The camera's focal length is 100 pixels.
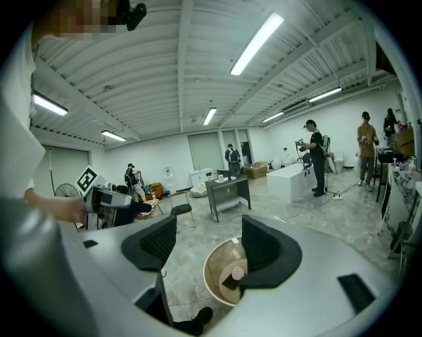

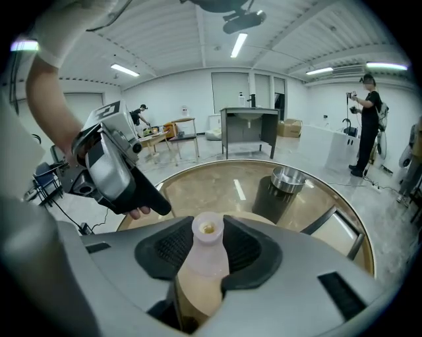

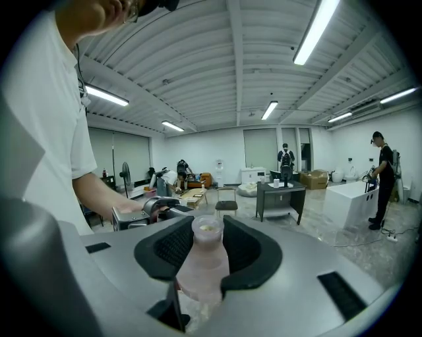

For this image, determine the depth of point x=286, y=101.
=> 2.26 m
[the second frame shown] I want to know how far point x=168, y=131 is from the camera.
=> 3.64 m
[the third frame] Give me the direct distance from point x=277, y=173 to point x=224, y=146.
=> 2.68 m
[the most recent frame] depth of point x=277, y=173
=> 3.38 m
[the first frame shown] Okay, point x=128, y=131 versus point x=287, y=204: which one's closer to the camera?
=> point x=287, y=204
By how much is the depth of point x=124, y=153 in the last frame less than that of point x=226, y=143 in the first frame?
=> 2.18 m
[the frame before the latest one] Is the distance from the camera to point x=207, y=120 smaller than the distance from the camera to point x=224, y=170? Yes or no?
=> no
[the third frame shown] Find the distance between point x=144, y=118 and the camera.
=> 3.08 m
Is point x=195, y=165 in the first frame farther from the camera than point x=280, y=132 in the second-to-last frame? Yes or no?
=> yes
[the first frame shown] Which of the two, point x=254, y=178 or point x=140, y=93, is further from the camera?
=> point x=254, y=178
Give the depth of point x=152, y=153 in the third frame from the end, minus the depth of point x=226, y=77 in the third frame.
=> 2.79 m
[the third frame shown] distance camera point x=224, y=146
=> 4.74 m
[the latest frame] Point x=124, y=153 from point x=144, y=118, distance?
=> 1.55 m
